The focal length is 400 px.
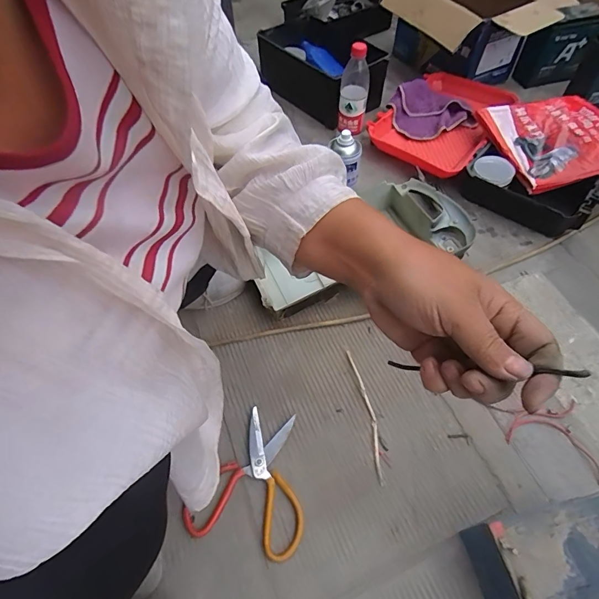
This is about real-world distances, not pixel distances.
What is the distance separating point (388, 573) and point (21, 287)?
1.798 ft

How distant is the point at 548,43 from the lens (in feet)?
3.562

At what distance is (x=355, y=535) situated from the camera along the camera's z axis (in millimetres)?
541

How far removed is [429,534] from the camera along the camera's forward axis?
1.758 ft

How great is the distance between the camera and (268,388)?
0.655m

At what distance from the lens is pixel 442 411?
629 millimetres

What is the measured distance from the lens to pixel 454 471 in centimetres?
58.3

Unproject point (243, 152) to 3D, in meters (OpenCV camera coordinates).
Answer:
(-0.043, -0.114, 0.314)

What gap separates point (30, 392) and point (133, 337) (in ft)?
0.224

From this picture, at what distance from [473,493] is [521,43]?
115.6 centimetres

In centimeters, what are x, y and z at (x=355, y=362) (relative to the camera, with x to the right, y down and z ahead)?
(9.5, 10.6, 68.1)

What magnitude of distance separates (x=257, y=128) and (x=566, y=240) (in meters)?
0.766

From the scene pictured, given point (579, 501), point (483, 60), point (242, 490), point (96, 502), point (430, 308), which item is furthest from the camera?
point (483, 60)

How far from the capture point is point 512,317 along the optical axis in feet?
0.807

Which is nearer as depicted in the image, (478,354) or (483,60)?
(478,354)

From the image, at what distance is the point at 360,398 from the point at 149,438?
466 millimetres

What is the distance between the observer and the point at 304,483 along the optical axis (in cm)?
57.9

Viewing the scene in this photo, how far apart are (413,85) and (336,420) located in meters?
0.901

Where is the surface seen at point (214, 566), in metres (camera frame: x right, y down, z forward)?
(-0.108, 0.340, 0.513)

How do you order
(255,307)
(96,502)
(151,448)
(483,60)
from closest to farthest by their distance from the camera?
1. (96,502)
2. (151,448)
3. (255,307)
4. (483,60)

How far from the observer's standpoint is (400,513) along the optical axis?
550 mm

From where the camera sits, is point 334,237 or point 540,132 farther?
point 540,132
